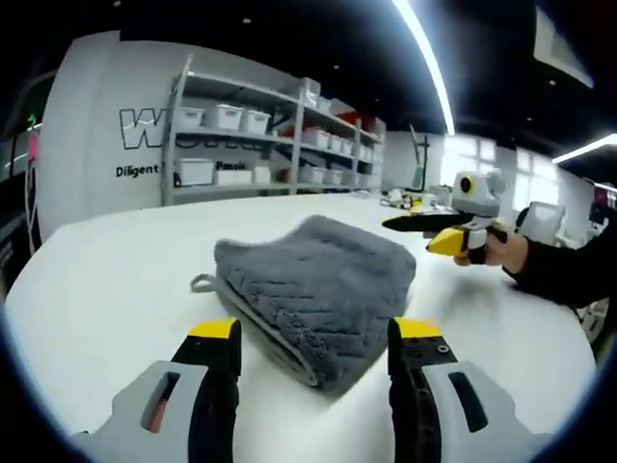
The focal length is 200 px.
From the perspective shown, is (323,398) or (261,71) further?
(261,71)

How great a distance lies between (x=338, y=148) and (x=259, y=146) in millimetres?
1274

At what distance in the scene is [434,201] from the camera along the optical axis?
1.423m

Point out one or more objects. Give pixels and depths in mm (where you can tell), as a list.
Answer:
- towel stand metal shelves (260, 135): 2003 mm
- grey towel (313, 289): 157 mm
- white table (106, 280)

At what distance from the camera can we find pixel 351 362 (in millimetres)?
115

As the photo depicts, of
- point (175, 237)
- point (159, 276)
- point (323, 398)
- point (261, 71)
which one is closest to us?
point (323, 398)

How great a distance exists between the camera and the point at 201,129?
1.533 m

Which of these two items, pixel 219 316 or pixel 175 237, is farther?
pixel 175 237

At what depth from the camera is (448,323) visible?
179mm

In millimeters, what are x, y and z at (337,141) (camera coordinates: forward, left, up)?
(3088, -409, 1450)

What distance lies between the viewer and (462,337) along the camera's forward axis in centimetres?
15.3

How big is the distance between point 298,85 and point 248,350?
306.5 centimetres

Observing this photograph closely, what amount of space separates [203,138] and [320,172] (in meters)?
1.799

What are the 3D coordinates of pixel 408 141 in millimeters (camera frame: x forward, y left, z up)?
(4912, -2685, 2510)

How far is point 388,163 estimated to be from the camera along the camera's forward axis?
210.91 inches

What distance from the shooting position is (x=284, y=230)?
0.470m

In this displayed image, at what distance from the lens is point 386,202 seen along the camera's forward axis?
110.8 centimetres

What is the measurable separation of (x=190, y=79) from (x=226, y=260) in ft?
7.188
